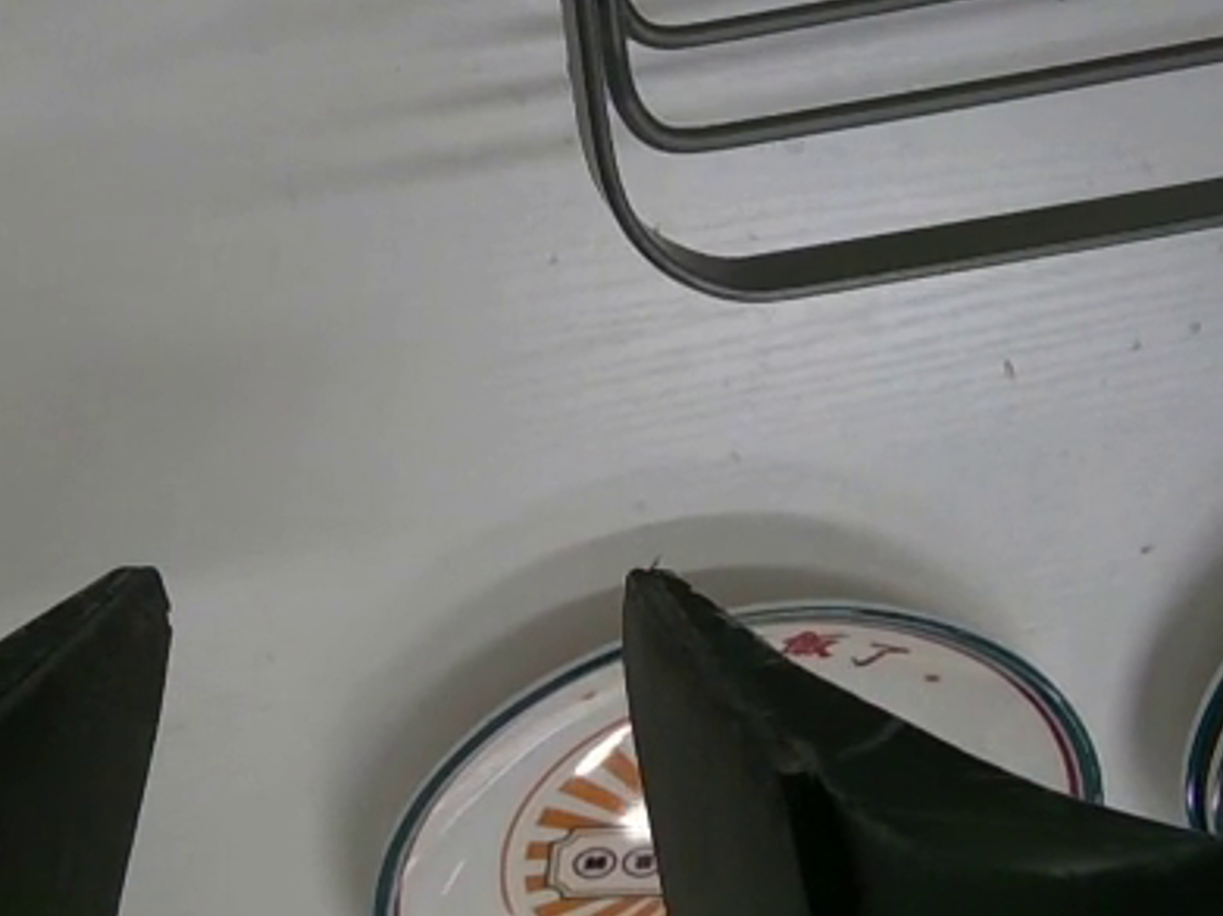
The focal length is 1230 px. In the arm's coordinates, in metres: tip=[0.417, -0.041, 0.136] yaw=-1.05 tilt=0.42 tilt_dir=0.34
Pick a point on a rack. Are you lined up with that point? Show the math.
Rack: pixel (927, 95)
Going straight down, the gripper lands at: (361, 274)
Offset right in the image ~ 0.114 m
Offset up in the image ~ 0.034 m
Image right, in the arm's axes = (cos(yaw), sin(yaw)) = (cos(-1.05), sin(-1.05)) = (0.498, -0.867)
Image up, in the arm's axes = (-sin(yaw), cos(yaw)) = (0.867, 0.498)
Move = offset right * image right + offset up * image up = 0.114 * (0.498, -0.867) + 0.034 * (0.867, 0.498) = (0.086, -0.082) m
New position = tip + move = (0.417, -0.041) + (0.086, -0.082) = (0.503, -0.123) m
Length of the move = sqrt(0.086**2 + (-0.082)**2) = 0.119 m
Lined up (within 0.02 m)? 0.119 >= 0.02, so no
